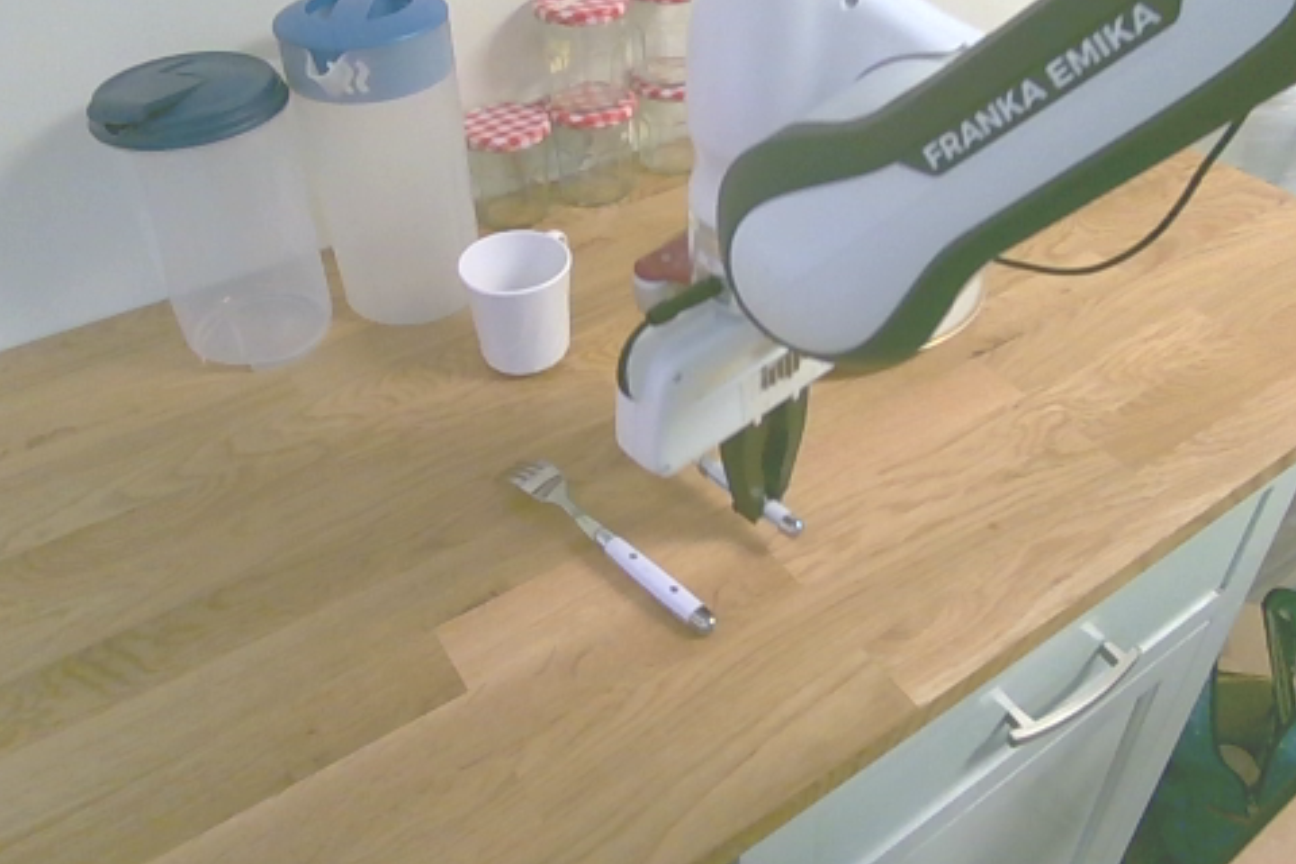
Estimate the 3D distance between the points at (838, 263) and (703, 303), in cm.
16.3
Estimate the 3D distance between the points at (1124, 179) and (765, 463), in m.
0.34
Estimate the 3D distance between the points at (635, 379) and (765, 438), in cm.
12.5
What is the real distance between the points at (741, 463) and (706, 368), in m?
0.11
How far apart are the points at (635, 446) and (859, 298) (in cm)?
20.4
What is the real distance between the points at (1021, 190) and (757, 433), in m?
0.30
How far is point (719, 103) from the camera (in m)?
0.48
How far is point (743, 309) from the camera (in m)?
0.53
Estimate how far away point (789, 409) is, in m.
0.62
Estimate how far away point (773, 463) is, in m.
0.65
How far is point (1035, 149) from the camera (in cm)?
33.3
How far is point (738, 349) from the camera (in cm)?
54.8
